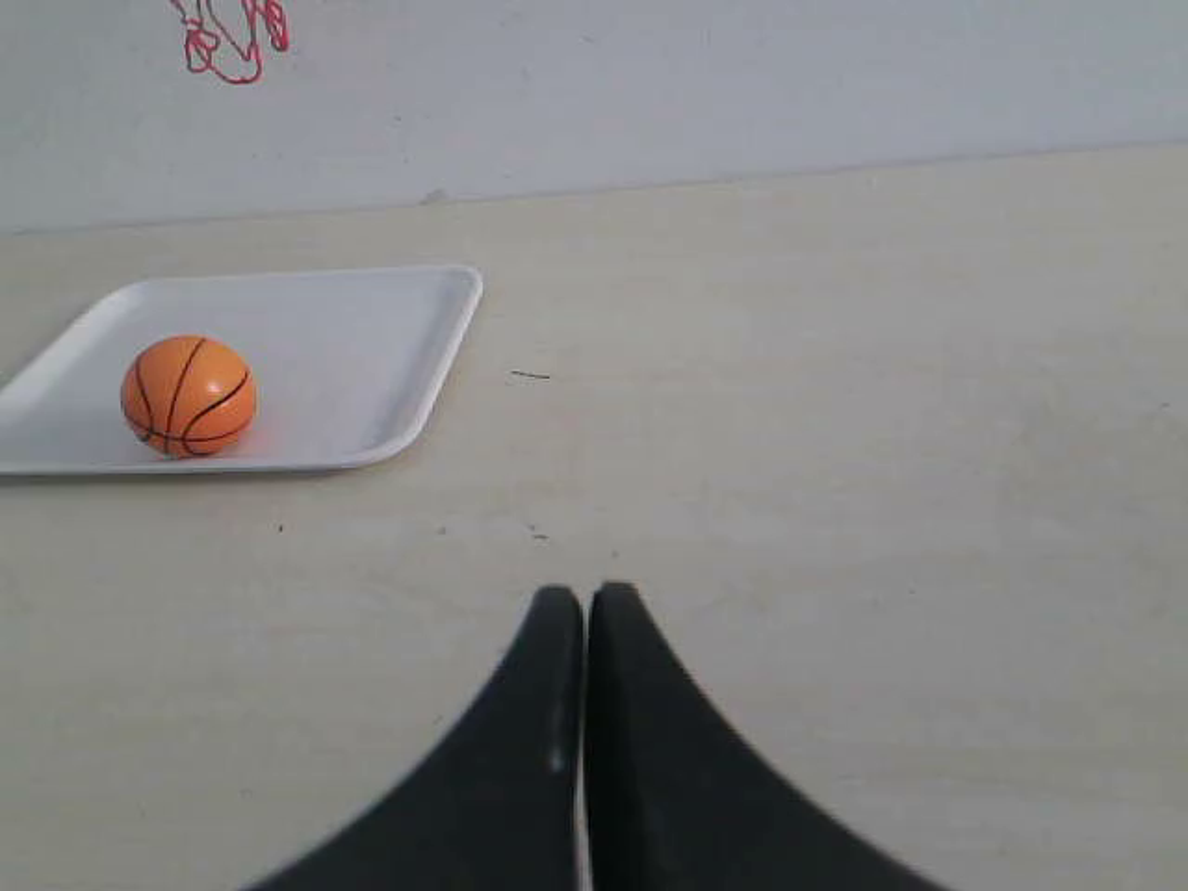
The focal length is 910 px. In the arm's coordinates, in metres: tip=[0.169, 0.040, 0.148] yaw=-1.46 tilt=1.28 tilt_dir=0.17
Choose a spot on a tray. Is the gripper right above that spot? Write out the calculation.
Tray: pixel (374, 335)
Going straight down, the gripper lands: below the picture
Offset right in the picture: about -0.154 m
Offset up in the picture: about 0.377 m
Picture right, in the arm's axes = (cos(yaw), sin(yaw)) = (cos(-1.46), sin(-1.46)) = (0.111, -0.994)
Picture up, in the arm's axes = (-sin(yaw), cos(yaw)) = (0.994, 0.111)
Move = offset right * picture right + offset up * picture up = -0.154 * (0.111, -0.994) + 0.377 * (0.994, 0.111) = (0.358, 0.195) m
Target = tip + move = (0.169, 0.040) + (0.358, 0.195) = (0.527, 0.235) m
Length of the move = sqrt(0.358^2 + 0.195^2) = 0.408 m
Lined up (within 0.02 m)? 0.408 >= 0.02, so no
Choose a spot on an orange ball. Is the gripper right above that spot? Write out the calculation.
Orange ball: pixel (188, 394)
Going straight down, the gripper lands: below the picture
Offset right in the picture: about -0.205 m
Offset up in the picture: about 0.264 m
Picture right, in the arm's axes = (cos(yaw), sin(yaw)) = (cos(-1.46), sin(-1.46)) = (0.111, -0.994)
Picture up, in the arm's axes = (-sin(yaw), cos(yaw)) = (0.994, 0.111)
Move = offset right * picture right + offset up * picture up = -0.205 * (0.111, -0.994) + 0.264 * (0.994, 0.111) = (0.240, 0.233) m
Target = tip + move = (0.169, 0.040) + (0.240, 0.233) = (0.409, 0.273) m
Length of the move = sqrt(0.240^2 + 0.233^2) = 0.334 m
Lined up (within 0.02 m)? 0.334 >= 0.02, so no
